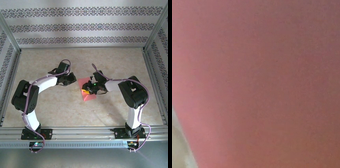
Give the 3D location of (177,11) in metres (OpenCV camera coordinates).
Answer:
(-0.023, -0.021, 0.089)

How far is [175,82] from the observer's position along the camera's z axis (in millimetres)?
102

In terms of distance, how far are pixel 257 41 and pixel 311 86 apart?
0.053 ft

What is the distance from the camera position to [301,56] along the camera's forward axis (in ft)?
0.21

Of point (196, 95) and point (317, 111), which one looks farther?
point (196, 95)

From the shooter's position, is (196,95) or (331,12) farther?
(196,95)

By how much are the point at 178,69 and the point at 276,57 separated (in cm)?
4.1

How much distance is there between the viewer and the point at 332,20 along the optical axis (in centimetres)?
5.8

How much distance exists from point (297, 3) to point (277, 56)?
12mm

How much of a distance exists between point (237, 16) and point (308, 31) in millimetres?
19

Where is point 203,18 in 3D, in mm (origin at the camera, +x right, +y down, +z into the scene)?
(-14, -17, 82)

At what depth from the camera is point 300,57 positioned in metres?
0.07

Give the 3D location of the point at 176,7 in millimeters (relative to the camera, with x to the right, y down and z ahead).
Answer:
(-23, -22, 89)

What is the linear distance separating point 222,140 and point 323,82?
42 millimetres

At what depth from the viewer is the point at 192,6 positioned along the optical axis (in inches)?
3.29

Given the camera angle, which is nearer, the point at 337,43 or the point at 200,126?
the point at 337,43

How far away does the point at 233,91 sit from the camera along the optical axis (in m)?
0.08

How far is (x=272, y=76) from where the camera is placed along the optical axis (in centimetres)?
7.2

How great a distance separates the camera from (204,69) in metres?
0.09

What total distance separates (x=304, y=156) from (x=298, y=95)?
0.01m

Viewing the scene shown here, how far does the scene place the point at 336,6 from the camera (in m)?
0.06
